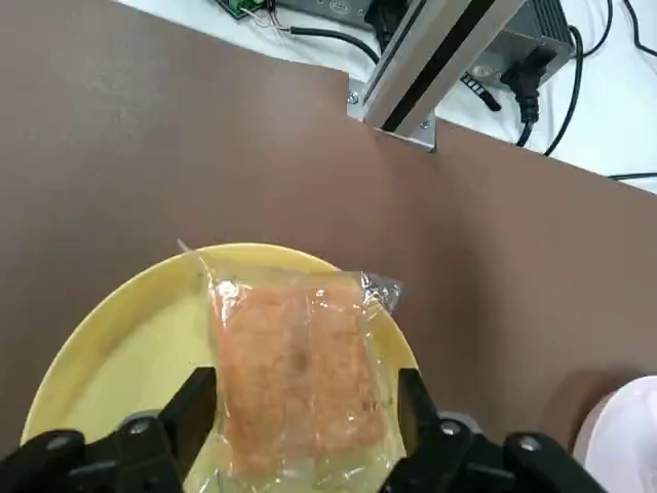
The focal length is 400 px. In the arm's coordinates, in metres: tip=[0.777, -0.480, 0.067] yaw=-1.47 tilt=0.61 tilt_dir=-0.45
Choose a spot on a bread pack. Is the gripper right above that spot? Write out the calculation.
Bread pack: pixel (298, 350)
Where the gripper would land: (299, 383)
Gap right in the image ≈ -0.002 m
Gap up in the image ≈ 0.013 m
Image right, in the arm's axes = (cos(yaw), sin(yaw)) = (cos(-1.47), sin(-1.47)) = (0.101, -0.995)
Image up, in the arm's axes = (-sin(yaw), cos(yaw)) = (0.995, 0.101)
Move = gap right × image right + gap up × image up = -0.002 × (0.101, -0.995) + 0.013 × (0.995, 0.101) = (0.013, 0.003) m
Target = tip + move = (0.777, -0.480) + (0.013, 0.003) = (0.790, -0.477) m
Distance to move = √(0.013² + 0.003²) = 0.013 m
Lined up (within 0.02 m)? 0.013 < 0.02, so yes
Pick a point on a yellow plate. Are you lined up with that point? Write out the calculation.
Yellow plate: pixel (113, 350)
Where the gripper would land: (299, 383)
Gap right in the image ≈ -0.080 m
Gap up in the image ≈ 0.015 m
Image right, in the arm's axes = (cos(yaw), sin(yaw)) = (cos(-1.47), sin(-1.47)) = (0.101, -0.995)
Image up, in the arm's axes = (-sin(yaw), cos(yaw)) = (0.995, 0.101)
Move = gap right × image right + gap up × image up = -0.080 × (0.101, -0.995) + 0.015 × (0.995, 0.101) = (0.007, 0.081) m
Target = tip + move = (0.777, -0.480) + (0.007, 0.081) = (0.784, -0.399) m
Distance to move = √(0.007² + 0.081²) = 0.081 m
Lined up (within 0.02 m)? 0.081 ≥ 0.02, so no
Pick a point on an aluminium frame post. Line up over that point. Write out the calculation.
Aluminium frame post: pixel (431, 61)
Where the gripper would land: (299, 383)
Gap right in the image ≈ 0.066 m
Gap up in the image ≈ 0.178 m
Image right, in the arm's axes = (cos(yaw), sin(yaw)) = (cos(-1.47), sin(-1.47)) = (0.101, -0.995)
Image up, in the arm's axes = (-sin(yaw), cos(yaw)) = (0.995, 0.101)
Move = gap right × image right + gap up × image up = 0.066 × (0.101, -0.995) + 0.178 × (0.995, 0.101) = (0.184, -0.048) m
Target = tip + move = (0.777, -0.480) + (0.184, -0.048) = (0.961, -0.528) m
Distance to move = √(0.184² + (-0.048)²) = 0.190 m
Lined up to begin with (within 0.02 m)? 0.190 ≥ 0.02, so no
